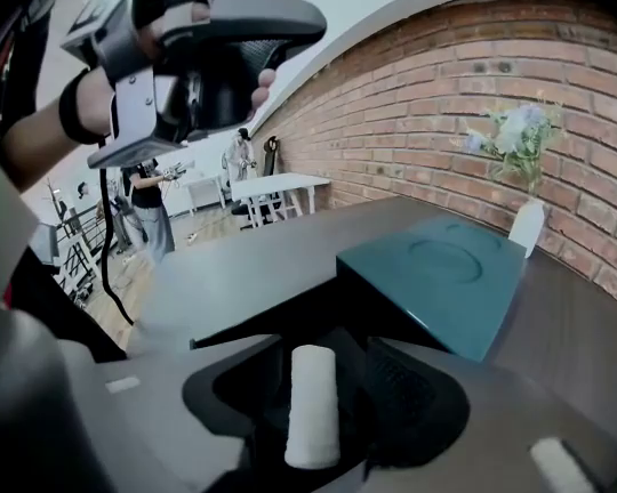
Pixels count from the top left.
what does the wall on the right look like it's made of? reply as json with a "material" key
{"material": "brick"}
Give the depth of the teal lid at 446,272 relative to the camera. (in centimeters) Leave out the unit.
12.6
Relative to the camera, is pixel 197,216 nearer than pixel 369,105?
nope
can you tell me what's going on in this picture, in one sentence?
a black gripper has a white cylinder between its fingers over a dark table with a teal-topped box and a vase of flowers by a curved wall, while people stand around in the room behind.
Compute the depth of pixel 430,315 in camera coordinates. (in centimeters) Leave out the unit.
9.4
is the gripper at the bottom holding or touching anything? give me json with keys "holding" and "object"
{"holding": true, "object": "white cylindrical object"}
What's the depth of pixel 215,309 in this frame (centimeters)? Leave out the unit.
21.9
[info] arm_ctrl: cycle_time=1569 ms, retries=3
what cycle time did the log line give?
1569 ms
